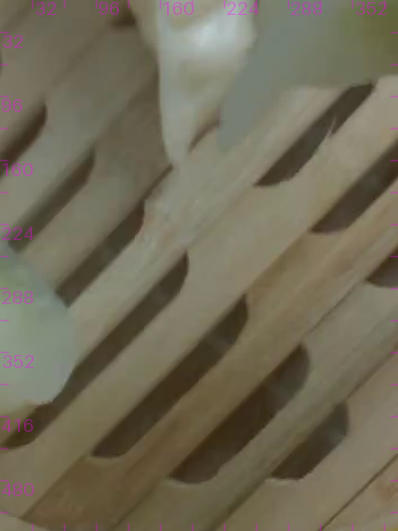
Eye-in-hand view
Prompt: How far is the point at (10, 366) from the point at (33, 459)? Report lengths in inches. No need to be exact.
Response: 1in.

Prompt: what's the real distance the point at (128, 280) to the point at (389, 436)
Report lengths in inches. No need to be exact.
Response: 2in.

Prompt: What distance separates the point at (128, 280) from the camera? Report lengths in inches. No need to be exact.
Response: 8in.

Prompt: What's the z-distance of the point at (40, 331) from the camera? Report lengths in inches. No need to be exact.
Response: 8in.

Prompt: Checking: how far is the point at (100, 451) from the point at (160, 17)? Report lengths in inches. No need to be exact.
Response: 3in.

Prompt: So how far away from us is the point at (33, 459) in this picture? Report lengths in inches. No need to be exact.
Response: 8in.

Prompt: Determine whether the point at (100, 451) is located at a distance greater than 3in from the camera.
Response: Yes.

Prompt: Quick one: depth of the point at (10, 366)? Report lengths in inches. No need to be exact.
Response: 7in.

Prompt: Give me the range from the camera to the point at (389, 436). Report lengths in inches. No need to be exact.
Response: 8in.

